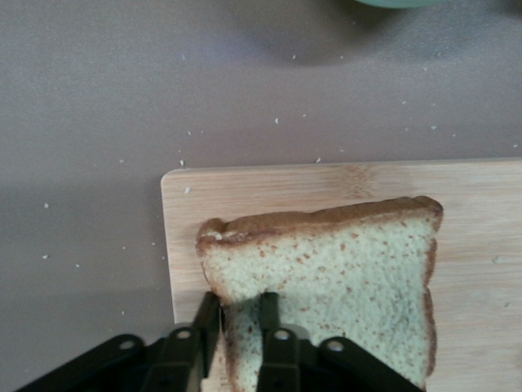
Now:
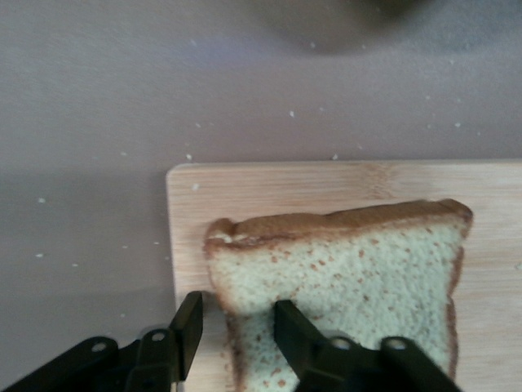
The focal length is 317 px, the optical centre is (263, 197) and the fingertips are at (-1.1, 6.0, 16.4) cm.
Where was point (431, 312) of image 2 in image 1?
[410, 301]
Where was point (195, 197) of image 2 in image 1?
[187, 199]
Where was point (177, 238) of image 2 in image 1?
[171, 238]
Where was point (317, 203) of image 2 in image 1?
[302, 203]
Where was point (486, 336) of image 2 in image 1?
[468, 328]
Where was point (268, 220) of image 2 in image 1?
[256, 218]
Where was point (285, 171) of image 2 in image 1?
[271, 174]
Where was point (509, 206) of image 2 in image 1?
[483, 202]
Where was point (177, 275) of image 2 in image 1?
[172, 273]
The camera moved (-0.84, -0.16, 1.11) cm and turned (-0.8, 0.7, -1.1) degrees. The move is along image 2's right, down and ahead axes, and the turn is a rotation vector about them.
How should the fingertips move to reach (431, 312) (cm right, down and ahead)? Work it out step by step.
In image 1: (410, 301)
Lens distortion: small
Without the rotation = (410, 301) rotated by (0.8, -0.7, 1.1) degrees = (403, 298)
Parallax in x = 403 - 431 = -28 px
Pixels from centre = 403 - 263 = 140 px
Depth = (focal length * move right - pixels from centre * move ahead) / parallax = (317 * (-0.84) - 140 * 1.11) / (-28) = (-266.28 - 155.4) / (-28) = -421.68 / (-28) = 15.1 cm
Right of the camera ≈ 8.2 cm
Down from the camera ≈ 5.5 cm
Offset = (right, down, depth) - fingertips = (8.2, 5.5, 15.1) - (-1.1, 6.0, 16.4) = (9.3, -0.5, -1.3) cm
Would closing now pinch that exact spot? no
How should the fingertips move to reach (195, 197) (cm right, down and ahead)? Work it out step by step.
In image 1: (187, 199)
Lens distortion: small
Without the rotation = (187, 199) rotated by (0.8, -0.7, 1.1) degrees = (183, 193)
Parallax in x = 183 - 195 = -12 px
Pixels from centre = 183 - 263 = -80 px
Depth = (focal length * move right - pixels from centre * move ahead) / parallax = (317 * (-0.84) - (-80) * 1.11) / (-12) = (-266.28 - (-88.8)) / (-12) = -177.48 / (-12) = 14.8 cm
Right of the camera = (x - centre x) * depth / focal length = (195 - 263) * 14.8 / 317 = -3.2 cm
Down from the camera = (y - centre y) * depth / focal length = (197 - 197) * 14.8 / 317 = 0.0 cm
Offset = (right, down, depth) - fingertips = (-3.2, 0.0, 14.8) - (-1.1, 6.0, 16.4) = (-2.1, -6.0, -1.6) cm
Would closing now pinch that exact spot? no
